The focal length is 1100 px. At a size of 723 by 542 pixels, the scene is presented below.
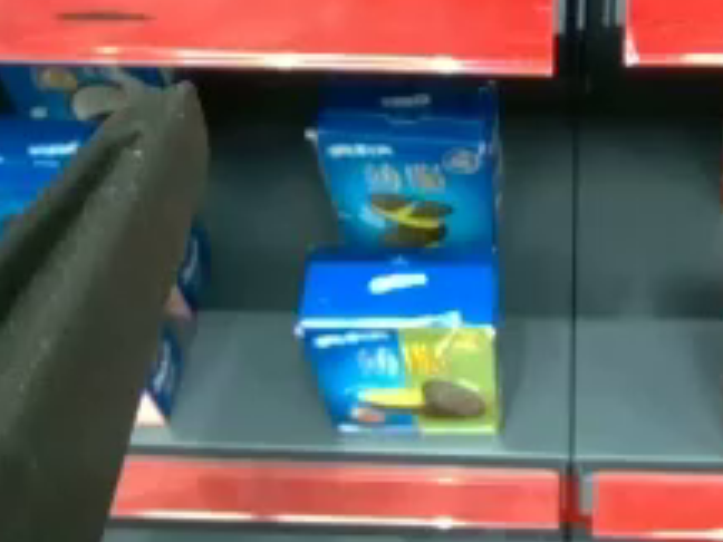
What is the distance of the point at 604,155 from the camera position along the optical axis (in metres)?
0.707

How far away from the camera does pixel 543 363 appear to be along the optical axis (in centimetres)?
64.6

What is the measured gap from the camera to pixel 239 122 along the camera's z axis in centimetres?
76.3

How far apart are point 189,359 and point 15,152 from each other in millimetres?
154

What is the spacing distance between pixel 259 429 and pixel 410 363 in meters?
0.121

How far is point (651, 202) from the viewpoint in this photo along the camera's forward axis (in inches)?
26.93

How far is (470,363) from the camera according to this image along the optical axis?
0.557 m

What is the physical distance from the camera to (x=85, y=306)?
97mm

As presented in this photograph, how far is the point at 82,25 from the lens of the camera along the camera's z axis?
1.063ft

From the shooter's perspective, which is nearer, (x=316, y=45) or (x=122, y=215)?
(x=122, y=215)

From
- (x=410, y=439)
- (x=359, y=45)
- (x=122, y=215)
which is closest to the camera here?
(x=122, y=215)

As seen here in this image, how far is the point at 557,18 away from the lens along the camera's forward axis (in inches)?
11.54

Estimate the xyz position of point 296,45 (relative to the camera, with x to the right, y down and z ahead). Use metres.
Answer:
(-0.018, -0.064, 0.312)

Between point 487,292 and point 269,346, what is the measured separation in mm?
177

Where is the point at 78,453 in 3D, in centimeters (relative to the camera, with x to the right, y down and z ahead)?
(-2.3, 1.5, 9.7)

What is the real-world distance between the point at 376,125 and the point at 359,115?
0.044ft

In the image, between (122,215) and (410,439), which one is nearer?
(122,215)

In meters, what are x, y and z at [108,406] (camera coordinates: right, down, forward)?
(-0.021, 0.011, 0.102)

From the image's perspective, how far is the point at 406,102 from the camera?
1.980ft

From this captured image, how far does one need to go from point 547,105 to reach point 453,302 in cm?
24.8

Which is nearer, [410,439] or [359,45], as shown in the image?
[359,45]

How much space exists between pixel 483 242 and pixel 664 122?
0.171 metres

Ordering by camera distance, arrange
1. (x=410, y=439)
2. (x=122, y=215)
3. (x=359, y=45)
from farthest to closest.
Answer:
(x=410, y=439) > (x=359, y=45) > (x=122, y=215)
